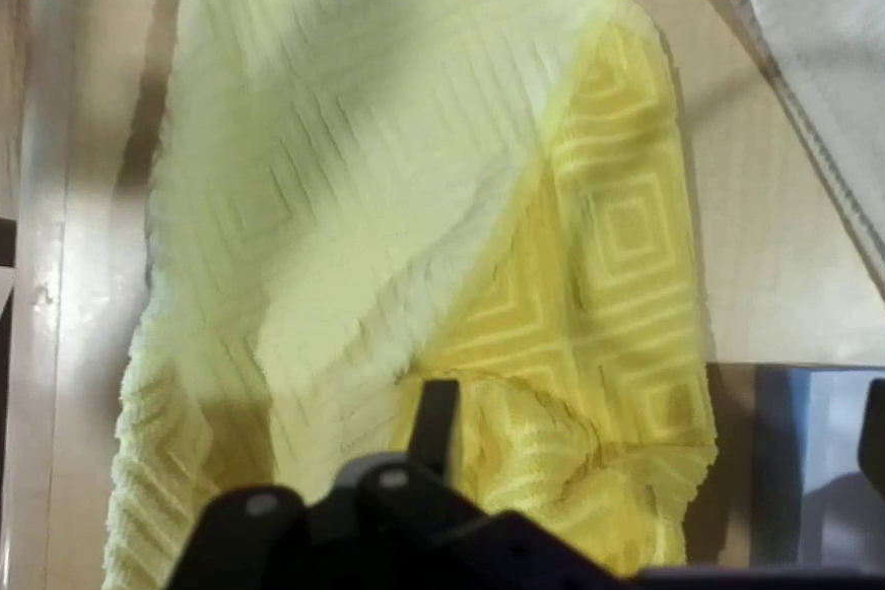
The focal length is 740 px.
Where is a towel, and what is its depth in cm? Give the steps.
Location: (421, 199)
Edge pixels: (143, 313), (698, 313)
Size in the image = 698 − 143 = 555 px
True size ≈ 22.6 cm
Distance = focal length × true size / size in the image = 740 × 22.6 / 555 = 30.1 cm
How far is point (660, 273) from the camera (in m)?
0.32
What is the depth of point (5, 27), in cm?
108.6
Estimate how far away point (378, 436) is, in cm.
30.6
